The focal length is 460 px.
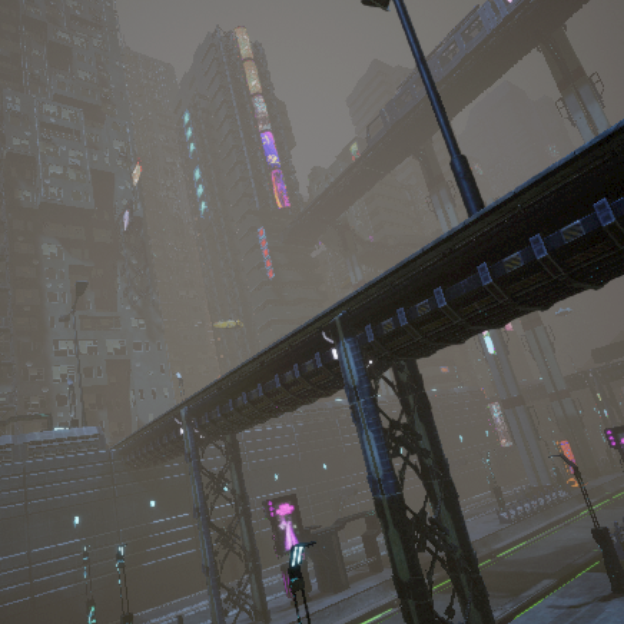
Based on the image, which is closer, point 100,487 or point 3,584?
point 3,584

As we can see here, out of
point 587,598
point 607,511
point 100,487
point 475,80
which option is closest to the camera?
point 587,598

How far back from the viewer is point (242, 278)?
71.1m

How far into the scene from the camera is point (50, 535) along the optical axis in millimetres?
29100

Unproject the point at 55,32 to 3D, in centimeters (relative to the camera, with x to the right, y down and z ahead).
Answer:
(-3550, -3821, 6335)

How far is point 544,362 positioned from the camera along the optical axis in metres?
57.6

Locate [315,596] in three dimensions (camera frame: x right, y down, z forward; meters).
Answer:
(0.19, 17.23, 26.44)

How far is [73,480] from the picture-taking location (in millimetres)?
31401

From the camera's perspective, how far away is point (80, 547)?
29.8 m

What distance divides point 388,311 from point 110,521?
95.9 feet

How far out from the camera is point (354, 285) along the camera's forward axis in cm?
6725

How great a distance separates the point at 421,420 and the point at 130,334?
4542 cm

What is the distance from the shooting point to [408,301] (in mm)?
13798

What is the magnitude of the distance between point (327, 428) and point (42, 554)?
28.4 metres

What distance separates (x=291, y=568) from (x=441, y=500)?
648cm

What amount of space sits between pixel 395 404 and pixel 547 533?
23.5 meters

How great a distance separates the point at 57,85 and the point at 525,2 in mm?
54240

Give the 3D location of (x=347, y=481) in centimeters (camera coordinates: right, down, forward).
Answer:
(352, 1769, 4668)

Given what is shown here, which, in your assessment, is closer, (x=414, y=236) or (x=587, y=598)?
(x=587, y=598)

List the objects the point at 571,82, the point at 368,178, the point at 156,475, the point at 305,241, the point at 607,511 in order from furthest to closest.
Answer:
the point at 305,241 → the point at 368,178 → the point at 571,82 → the point at 607,511 → the point at 156,475

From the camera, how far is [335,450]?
1867 inches

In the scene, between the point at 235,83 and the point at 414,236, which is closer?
the point at 414,236

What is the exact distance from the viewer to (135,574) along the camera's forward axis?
31.1m
